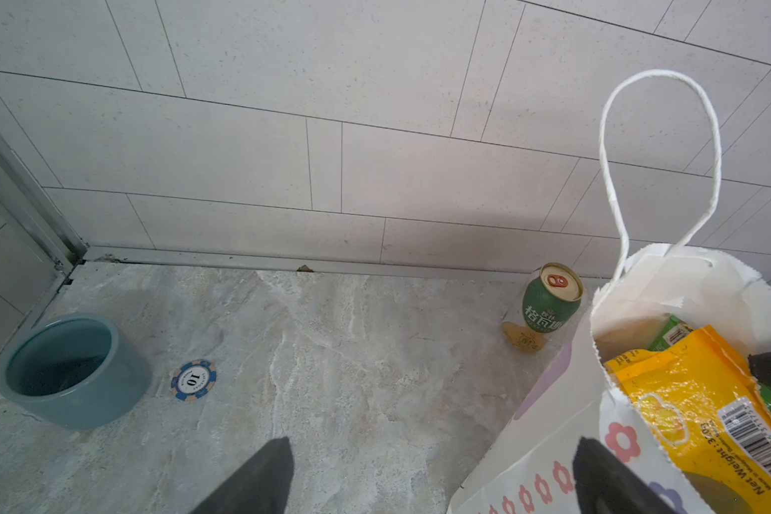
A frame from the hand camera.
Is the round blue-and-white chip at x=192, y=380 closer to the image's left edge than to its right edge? Yes.
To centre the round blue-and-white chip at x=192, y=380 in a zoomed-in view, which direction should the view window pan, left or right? Left.
